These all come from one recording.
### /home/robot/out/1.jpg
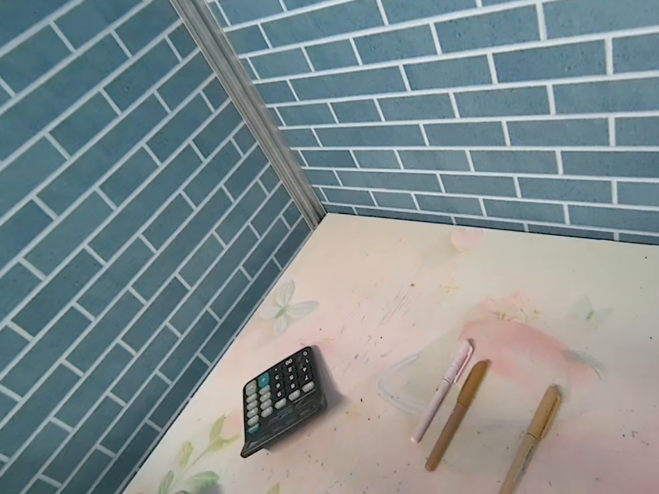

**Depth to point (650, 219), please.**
54.4cm

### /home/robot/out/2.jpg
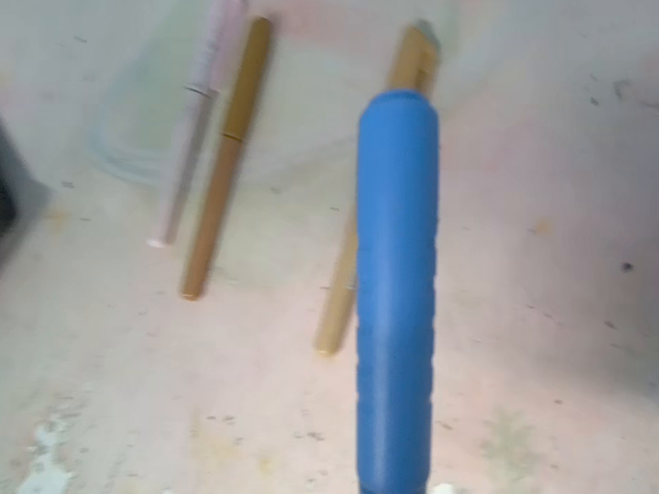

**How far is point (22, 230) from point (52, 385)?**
10.5cm

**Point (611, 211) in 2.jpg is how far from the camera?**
16.3cm

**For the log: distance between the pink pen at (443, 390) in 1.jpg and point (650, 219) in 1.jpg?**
32.4cm

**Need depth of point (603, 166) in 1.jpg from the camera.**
53.6cm

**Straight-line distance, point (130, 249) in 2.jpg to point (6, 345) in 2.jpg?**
12.2cm

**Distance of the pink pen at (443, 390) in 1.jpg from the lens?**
54.8cm

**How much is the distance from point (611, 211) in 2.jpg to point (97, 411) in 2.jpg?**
27.9cm

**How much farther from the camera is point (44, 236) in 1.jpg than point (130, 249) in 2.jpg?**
36.9cm

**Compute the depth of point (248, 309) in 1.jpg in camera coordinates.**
89.8cm

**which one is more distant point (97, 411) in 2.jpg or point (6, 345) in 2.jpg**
point (6, 345) in 2.jpg

